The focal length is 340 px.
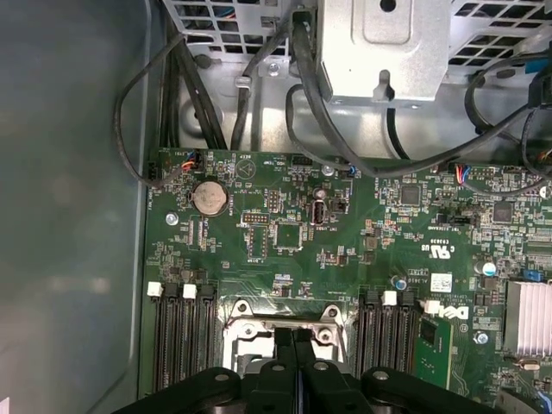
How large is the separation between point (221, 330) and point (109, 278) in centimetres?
7.4

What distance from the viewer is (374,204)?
8.30 inches

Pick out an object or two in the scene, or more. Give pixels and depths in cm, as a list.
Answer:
- round coin battery [210,198]: 20.5 cm
- grey metal drive cage [389,42]: 12.8 cm
- green motherboard [285,233]: 21.1 cm

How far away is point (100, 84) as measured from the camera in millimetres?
156

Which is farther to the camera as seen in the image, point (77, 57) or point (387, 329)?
point (387, 329)

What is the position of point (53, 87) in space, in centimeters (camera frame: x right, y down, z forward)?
(-8.0, -4.5, 12.4)

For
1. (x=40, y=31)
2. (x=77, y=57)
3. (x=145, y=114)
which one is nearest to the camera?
(x=40, y=31)

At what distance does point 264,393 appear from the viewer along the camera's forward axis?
9.1 centimetres

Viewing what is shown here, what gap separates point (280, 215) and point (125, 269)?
0.095m

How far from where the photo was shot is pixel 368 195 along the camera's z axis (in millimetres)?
211

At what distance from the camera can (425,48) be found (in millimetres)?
128

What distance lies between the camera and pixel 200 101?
0.219 meters

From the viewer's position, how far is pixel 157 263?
211 millimetres

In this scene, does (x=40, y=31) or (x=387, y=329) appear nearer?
(x=40, y=31)

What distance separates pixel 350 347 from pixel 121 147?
6.85 inches

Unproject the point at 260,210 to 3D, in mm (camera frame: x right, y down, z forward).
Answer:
(-8, 0, 211)

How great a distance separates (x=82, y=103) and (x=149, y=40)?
0.085 meters

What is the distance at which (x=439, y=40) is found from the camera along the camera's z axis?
12.8cm
